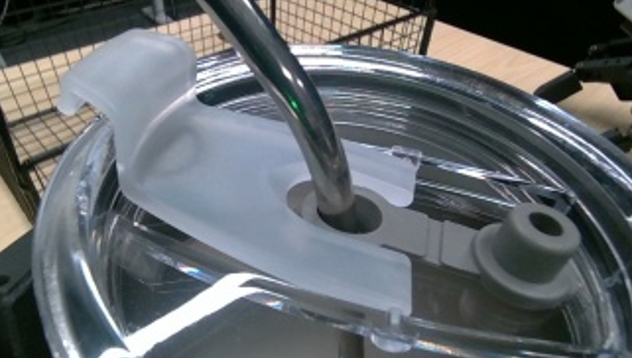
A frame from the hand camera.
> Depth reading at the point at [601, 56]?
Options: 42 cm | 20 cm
42 cm
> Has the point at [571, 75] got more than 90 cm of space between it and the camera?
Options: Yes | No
No
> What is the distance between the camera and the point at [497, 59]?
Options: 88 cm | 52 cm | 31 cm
52 cm
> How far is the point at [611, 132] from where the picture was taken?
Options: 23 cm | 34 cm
34 cm
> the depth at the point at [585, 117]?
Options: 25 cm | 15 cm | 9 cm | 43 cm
43 cm
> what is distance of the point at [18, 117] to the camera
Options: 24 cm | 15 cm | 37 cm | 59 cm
37 cm
